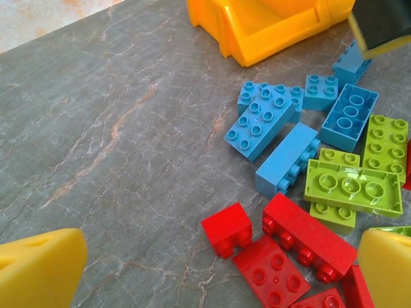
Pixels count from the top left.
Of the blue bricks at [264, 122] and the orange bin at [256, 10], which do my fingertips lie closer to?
blue bricks
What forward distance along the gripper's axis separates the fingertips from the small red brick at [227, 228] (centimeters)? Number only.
7.7
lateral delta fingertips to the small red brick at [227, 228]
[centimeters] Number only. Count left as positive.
-0.4
